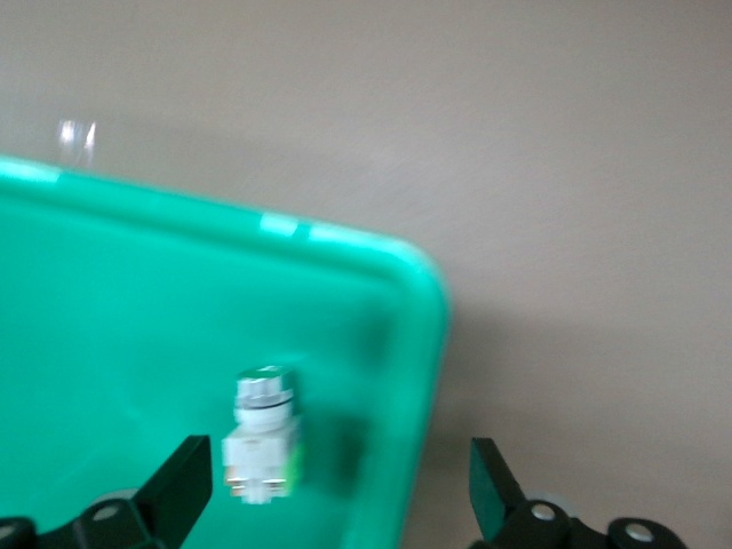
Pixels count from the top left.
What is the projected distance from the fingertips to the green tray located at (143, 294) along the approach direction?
~10 cm

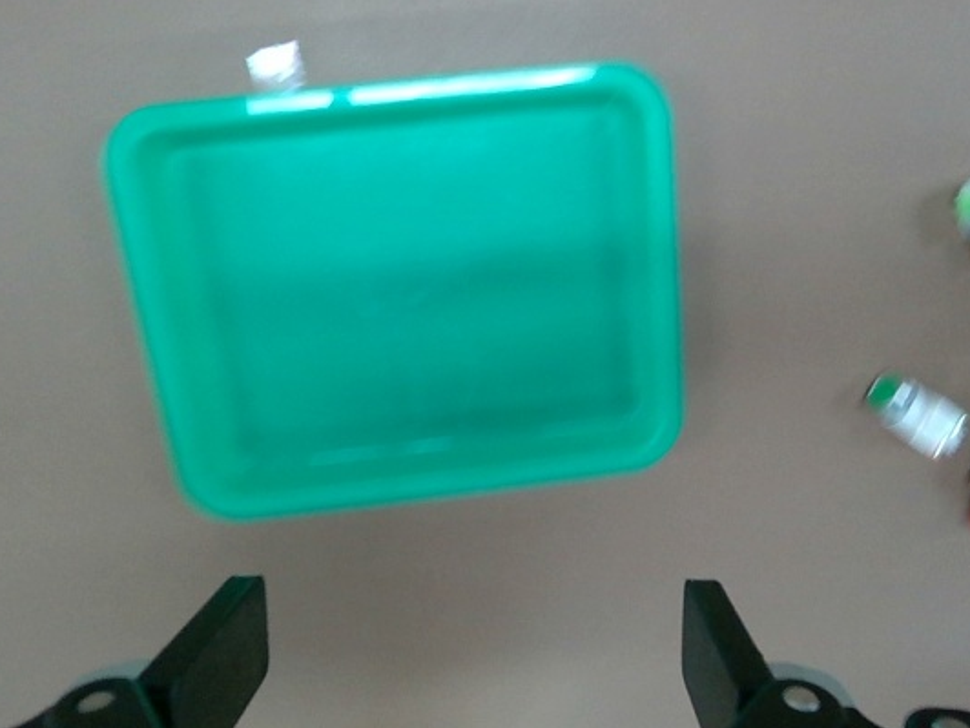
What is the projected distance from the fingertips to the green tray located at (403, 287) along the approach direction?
~31 cm

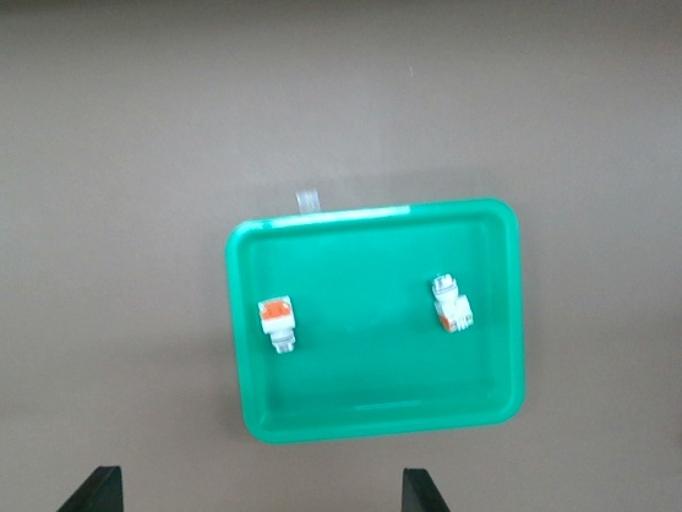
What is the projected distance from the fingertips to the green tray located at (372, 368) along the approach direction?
~42 cm

